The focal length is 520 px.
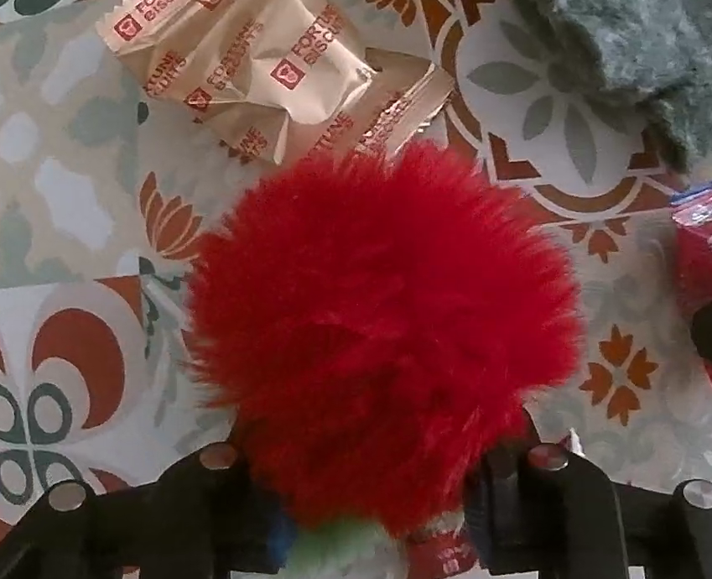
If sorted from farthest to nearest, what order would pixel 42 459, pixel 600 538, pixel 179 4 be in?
pixel 42 459 > pixel 179 4 > pixel 600 538

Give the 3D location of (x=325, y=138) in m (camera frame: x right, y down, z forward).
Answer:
(-0.008, -0.037, 0.122)

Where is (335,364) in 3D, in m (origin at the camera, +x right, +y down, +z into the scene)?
(-0.003, 0.011, 0.077)

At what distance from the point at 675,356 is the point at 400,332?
122mm

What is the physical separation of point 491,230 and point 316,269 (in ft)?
0.101

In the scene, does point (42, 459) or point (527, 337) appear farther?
point (42, 459)

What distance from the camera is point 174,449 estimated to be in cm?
13.6

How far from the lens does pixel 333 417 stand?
0.078 meters

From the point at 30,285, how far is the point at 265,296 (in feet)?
0.333

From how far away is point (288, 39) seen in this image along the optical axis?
11.4cm

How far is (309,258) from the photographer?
8.2cm

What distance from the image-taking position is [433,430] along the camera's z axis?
0.251 feet

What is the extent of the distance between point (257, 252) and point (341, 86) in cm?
5.6

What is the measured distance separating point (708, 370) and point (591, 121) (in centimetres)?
9.1

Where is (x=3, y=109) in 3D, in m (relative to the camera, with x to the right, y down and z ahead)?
(-0.123, -0.058, 0.140)

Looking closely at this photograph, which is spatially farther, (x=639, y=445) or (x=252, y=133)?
(x=639, y=445)

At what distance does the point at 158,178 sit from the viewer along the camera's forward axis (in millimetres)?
142

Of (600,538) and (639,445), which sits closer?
(600,538)

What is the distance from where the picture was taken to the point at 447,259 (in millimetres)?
82

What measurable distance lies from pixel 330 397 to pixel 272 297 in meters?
0.018

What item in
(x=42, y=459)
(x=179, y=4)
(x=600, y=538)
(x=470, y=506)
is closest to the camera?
(x=600, y=538)

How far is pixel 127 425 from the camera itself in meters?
0.136

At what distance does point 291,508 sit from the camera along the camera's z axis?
8.0cm
